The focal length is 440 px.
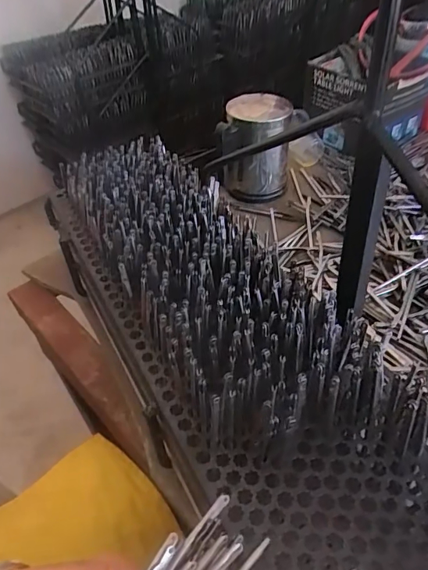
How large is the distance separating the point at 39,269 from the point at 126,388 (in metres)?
0.195

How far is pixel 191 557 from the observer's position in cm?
19.8

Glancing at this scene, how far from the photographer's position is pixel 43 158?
127.9 cm

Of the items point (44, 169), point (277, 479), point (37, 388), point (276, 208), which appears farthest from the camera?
point (44, 169)

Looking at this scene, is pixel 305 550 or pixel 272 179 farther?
pixel 272 179

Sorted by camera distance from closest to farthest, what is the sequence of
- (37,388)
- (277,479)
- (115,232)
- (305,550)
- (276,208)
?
(305,550)
(277,479)
(115,232)
(276,208)
(37,388)

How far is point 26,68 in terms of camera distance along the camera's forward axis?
1018 millimetres

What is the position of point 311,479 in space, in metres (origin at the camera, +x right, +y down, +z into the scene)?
(0.053, 0.106, 0.241)

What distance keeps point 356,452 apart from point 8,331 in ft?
3.415

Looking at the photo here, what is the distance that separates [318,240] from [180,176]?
17.8 centimetres

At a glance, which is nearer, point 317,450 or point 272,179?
point 317,450

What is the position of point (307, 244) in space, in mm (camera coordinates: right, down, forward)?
(105, -45, 497)

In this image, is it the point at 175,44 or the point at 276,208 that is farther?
the point at 175,44

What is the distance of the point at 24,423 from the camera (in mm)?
936

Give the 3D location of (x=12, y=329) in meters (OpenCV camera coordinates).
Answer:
(-0.504, 0.110, 1.104)

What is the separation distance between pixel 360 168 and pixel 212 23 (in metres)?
1.105

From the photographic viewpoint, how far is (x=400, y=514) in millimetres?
223

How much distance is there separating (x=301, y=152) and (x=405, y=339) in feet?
1.008

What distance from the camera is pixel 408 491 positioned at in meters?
0.230

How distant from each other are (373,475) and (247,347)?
9.6cm

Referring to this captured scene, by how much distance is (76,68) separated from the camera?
38.89 inches

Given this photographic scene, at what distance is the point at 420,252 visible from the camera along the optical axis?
471 mm

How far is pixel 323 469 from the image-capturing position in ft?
0.801
